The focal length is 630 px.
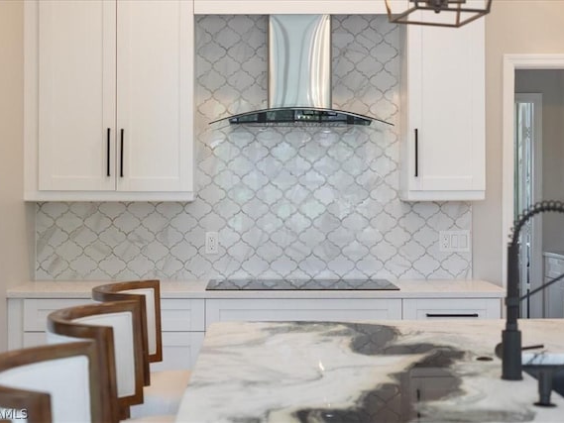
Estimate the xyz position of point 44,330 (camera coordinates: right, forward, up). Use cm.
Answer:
(-124, 329, -62)

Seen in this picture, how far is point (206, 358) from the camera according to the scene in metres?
1.73

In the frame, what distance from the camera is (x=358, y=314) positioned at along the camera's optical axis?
3.36 m

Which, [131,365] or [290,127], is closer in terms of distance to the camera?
[131,365]

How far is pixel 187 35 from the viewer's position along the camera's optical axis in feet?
11.4

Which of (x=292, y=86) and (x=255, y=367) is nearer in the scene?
(x=255, y=367)

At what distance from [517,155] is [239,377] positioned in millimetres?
5008

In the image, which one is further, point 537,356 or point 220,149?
point 220,149

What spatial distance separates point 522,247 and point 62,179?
13.6 ft

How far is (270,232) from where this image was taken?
3.84 m

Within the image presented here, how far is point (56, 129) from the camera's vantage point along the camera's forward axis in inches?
137

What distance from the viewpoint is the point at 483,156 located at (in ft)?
11.6

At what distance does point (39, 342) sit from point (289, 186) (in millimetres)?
1656

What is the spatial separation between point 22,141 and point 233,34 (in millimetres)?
1372

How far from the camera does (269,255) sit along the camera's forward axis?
383cm

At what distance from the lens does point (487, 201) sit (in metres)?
3.84

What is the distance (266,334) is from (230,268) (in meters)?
1.82

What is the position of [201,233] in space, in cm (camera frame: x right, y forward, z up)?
(-49, 383, -13)

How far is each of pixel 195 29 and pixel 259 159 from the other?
0.86 m

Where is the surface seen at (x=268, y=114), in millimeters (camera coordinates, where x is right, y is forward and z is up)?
(-77, 3501, 537)

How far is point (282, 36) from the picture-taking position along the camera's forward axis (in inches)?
140
